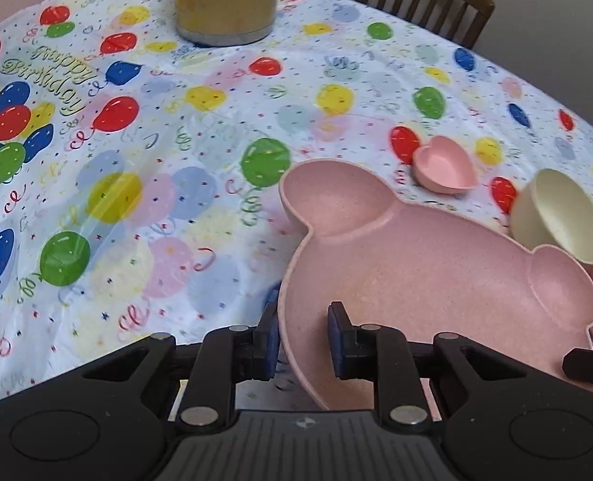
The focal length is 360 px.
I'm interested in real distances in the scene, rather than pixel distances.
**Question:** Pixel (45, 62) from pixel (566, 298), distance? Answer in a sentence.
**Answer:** Pixel (45, 62) and pixel (566, 298) are 54.0 cm apart.

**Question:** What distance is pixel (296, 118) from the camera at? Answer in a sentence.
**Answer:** The picture puts pixel (296, 118) at a depth of 33.2 cm.

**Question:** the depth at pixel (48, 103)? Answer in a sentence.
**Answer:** In this image, the depth of pixel (48, 103) is roughly 28.9 cm.

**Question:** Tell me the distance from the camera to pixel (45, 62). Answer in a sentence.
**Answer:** From where the picture was taken, pixel (45, 62) is about 30.0 cm away.

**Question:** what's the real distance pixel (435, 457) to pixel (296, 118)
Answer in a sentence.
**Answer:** From pixel (435, 457) to pixel (296, 118) it is 32.4 cm.

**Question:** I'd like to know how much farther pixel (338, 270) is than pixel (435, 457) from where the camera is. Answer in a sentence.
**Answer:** The camera's distance to pixel (338, 270) is greater than its distance to pixel (435, 457) by 12.5 cm.

